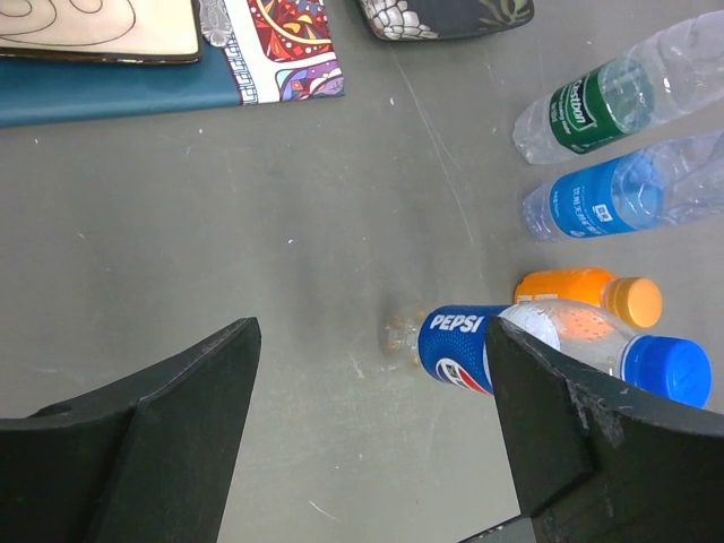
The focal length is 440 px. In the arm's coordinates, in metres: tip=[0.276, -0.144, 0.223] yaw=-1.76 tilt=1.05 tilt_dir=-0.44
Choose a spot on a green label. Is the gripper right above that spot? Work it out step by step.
Green label: pixel (600, 104)
Where the gripper would land: (266, 328)
Error right in the image ≈ 0.239 m
Error up in the image ≈ 0.177 m
Image right, in the arm's axes = (cos(yaw), sin(yaw)) = (cos(-1.76), sin(-1.76)) = (-0.188, -0.982)
Image up, in the arm's axes = (-sin(yaw), cos(yaw)) = (0.982, -0.188)
Move = error right × image right + error up × image up = 0.239 × (-0.188, -0.982) + 0.177 × (0.982, -0.188) = (0.129, -0.268) m
Goal = tip + move = (0.276, -0.144) + (0.129, -0.268) = (0.405, -0.412) m
Distance to move = √(0.129² + (-0.268)²) = 0.297 m
Lined up (within 0.02 m)? 0.297 ≥ 0.02, so no
